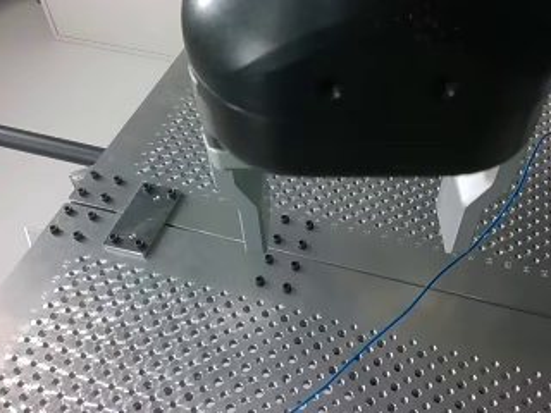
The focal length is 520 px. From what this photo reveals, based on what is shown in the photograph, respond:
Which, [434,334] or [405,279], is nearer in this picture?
[434,334]

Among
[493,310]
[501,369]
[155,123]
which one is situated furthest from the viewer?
[155,123]

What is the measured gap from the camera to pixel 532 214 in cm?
60.8

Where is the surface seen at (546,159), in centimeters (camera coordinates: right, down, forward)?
(36.3, -6.4, 68.1)

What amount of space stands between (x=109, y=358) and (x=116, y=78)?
165.6 cm

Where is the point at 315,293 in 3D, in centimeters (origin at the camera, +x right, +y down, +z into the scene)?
(4.2, 9.1, 54.4)

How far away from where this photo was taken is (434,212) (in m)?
0.614

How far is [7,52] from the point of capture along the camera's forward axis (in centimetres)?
209.6

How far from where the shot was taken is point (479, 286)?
1.783 feet

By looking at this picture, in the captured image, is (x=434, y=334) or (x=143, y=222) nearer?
(x=434, y=334)

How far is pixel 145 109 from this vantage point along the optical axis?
75.7 cm

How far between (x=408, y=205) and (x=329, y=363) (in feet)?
0.753

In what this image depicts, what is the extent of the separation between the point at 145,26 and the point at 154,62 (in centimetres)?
14.0

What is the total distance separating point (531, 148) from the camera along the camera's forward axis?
0.690 meters

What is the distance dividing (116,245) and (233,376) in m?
0.204

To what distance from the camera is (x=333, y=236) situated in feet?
1.950

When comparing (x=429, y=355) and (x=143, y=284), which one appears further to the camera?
(x=143, y=284)

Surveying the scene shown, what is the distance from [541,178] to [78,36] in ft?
6.243

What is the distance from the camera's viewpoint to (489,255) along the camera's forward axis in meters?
0.571

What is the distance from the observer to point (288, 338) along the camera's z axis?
510 millimetres

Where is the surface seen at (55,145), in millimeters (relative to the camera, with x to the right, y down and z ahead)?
(-298, -83, 744)

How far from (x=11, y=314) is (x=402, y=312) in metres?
0.390

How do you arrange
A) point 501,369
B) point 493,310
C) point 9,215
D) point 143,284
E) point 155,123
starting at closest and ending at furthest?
1. point 501,369
2. point 493,310
3. point 143,284
4. point 155,123
5. point 9,215
